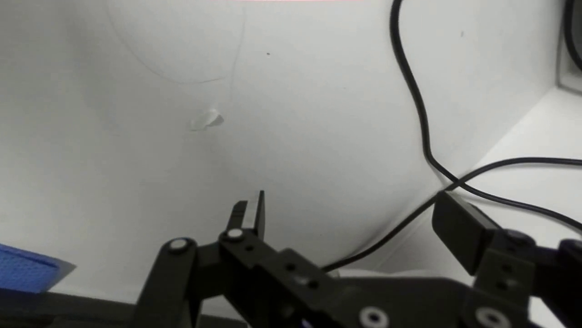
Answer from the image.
The depth of the spot at x=180, y=154 is 24.9 centimeters.
The distance between the lens and the spot at x=29, y=18 is 17.3 centimeters.
The spot at x=120, y=202 has a depth from the camera of 25.1 centimeters.
